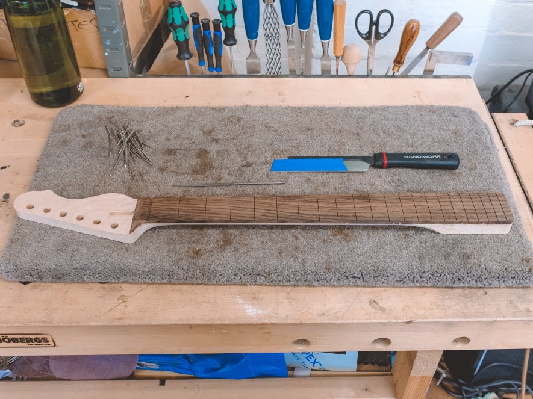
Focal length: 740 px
Operator: How far is the blue plastic bag at column 217, row 364 from where the picture was taken?
Robot: about 1.174 meters
Operator: Based on this photo, what's the distance between the thin metal rod at column 230, row 183 and the gray carpet mat at column 252, row 160?
Robot: about 0.056 meters
Operator: the thin metal rod at column 230, row 183 further than 0.5 meters from cam
Robot: yes
Operator: The spot at pixel column 18, row 236 — depth?
Robot: about 0.913 meters
Operator: From this vantage point, how far off is the spot at pixel column 352, row 185?
Robot: about 0.976 meters
Operator: Distance from camera to the gray carpet mat at column 252, row 160: does it exceed 2 meters?
Robot: no
Operator: Say how far the spot at pixel column 18, row 236 is from the blue plastic bag at column 217, row 364.
Robot: about 0.406 meters
Operator: If I drew a straight line from the spot at pixel column 352, row 185 to the spot at pixel column 174, row 150, how long would it be?
Robot: about 0.252 meters
